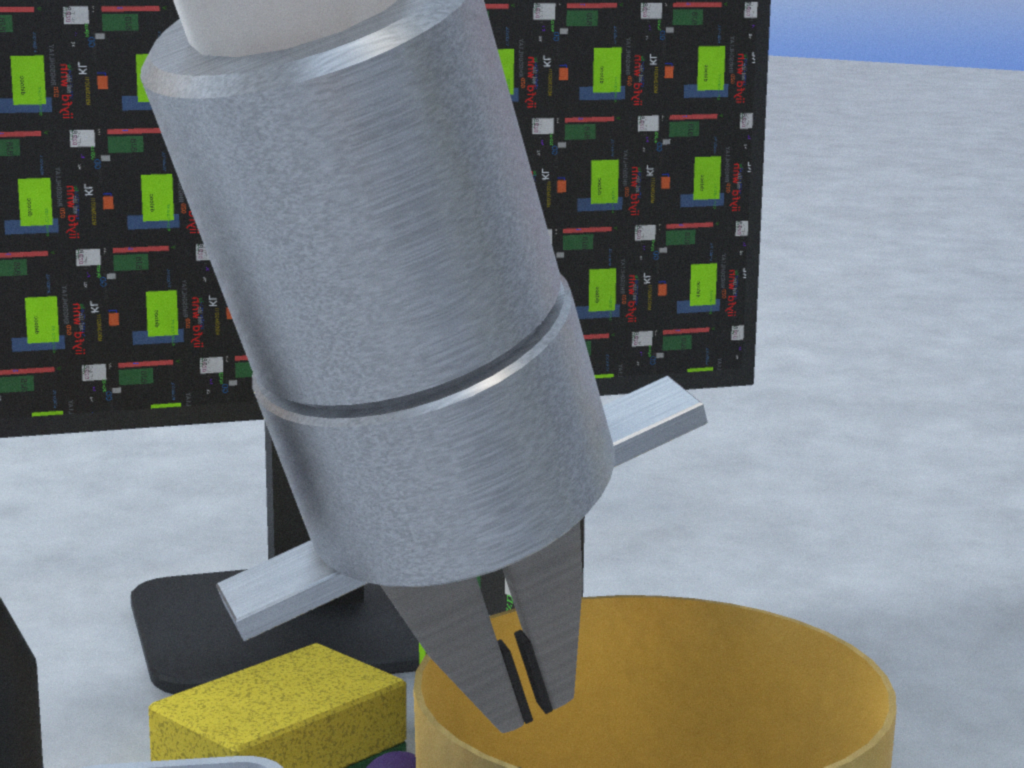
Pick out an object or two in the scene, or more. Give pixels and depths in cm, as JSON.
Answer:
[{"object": "sponge", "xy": [287, 713], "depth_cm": 90.3}]

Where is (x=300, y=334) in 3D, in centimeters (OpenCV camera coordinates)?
(-4.0, -0.9, 34.7)

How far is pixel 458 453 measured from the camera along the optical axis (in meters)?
0.36

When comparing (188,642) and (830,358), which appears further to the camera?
(830,358)

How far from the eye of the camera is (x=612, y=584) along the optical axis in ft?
3.91

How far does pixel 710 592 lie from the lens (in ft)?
3.87

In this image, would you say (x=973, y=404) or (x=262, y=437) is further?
(x=973, y=404)

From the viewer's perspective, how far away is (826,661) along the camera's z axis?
81.6 cm

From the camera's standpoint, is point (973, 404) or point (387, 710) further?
point (973, 404)

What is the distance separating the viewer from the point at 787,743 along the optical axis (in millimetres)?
843

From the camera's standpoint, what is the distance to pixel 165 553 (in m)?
1.24

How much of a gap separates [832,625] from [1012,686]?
12.5 centimetres

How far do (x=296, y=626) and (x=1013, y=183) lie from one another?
7.008ft

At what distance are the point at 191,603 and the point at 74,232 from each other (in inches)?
9.87

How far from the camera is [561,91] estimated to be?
1.08 metres

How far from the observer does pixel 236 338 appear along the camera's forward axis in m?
1.06

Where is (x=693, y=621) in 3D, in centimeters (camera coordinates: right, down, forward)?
(8.5, 11.1, 85.6)

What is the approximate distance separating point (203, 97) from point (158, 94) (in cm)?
1.4
